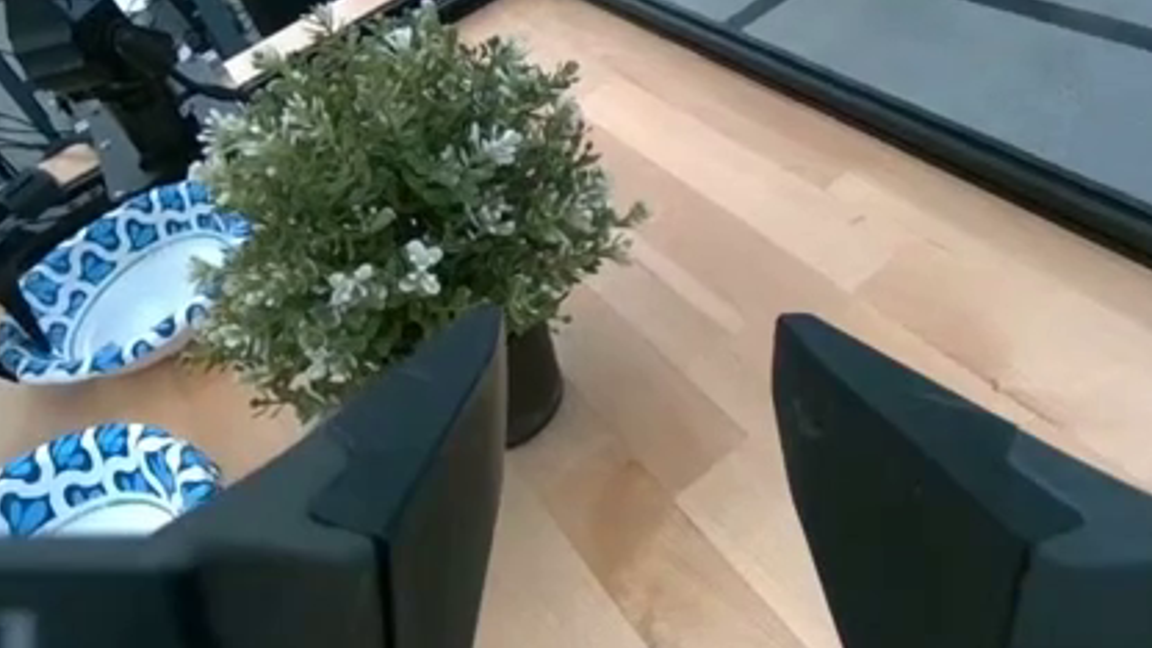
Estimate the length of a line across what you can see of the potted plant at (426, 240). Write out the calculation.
Physical size ≈ 15.2 cm
Endpoints: (205, 151), (570, 298)
Size in the image = sqrt((570 - 205)^2 + (298 - 151)^2) = 393 px
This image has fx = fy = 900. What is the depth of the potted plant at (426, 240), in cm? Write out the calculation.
Distance from the camera = focal length * physical size / size in the image = 900 * 15.2 / 393 = 34.8 cm
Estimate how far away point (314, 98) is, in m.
0.344
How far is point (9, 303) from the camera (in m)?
0.595
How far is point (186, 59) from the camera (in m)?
0.869
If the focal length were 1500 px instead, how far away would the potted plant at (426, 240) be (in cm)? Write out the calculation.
Distance from the camera = focal length * physical size / size in the image = 1500 * 15.2 / 393 = 58.0 cm
